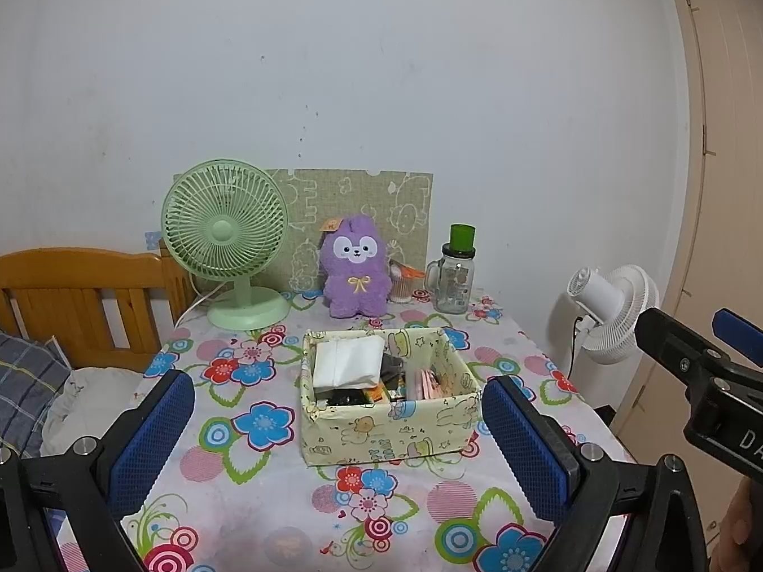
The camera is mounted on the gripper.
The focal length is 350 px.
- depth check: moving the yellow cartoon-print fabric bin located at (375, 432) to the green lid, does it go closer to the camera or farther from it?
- farther
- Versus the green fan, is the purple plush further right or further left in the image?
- right
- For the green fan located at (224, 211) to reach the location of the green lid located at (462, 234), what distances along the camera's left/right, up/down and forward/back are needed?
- right by 17.0 inches, down by 0.8 inches, forward by 5.4 inches
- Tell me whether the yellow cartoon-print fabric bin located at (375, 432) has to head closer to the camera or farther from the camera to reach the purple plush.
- farther
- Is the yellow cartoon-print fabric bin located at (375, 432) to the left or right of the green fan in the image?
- right
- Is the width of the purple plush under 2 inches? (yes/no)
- no
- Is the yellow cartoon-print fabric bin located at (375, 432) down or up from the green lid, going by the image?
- down
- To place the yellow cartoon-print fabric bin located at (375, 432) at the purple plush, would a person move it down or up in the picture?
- up
